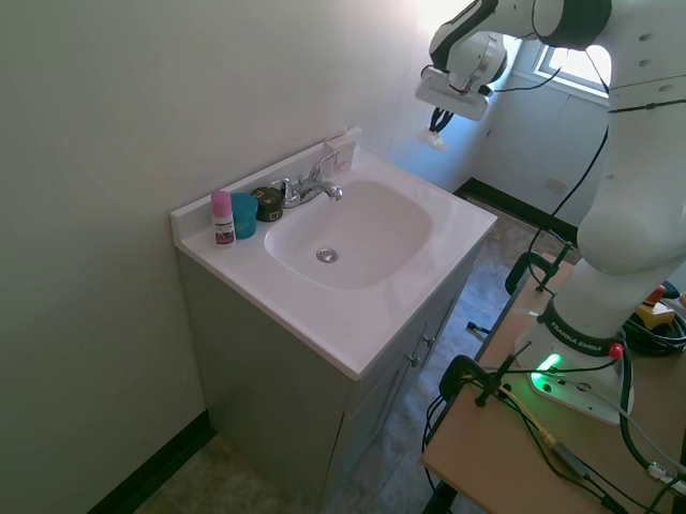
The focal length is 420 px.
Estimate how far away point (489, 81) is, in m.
0.971
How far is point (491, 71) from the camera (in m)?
0.946
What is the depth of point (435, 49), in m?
0.933
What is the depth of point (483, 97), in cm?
110.0
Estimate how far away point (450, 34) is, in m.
0.885
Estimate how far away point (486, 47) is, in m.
0.928
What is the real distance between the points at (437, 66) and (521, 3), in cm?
24.5
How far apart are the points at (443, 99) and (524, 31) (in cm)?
37.1
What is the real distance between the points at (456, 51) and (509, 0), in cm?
17.5
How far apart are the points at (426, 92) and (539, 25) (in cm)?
41.1
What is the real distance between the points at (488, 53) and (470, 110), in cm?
21.8
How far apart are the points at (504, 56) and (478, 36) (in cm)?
7.1
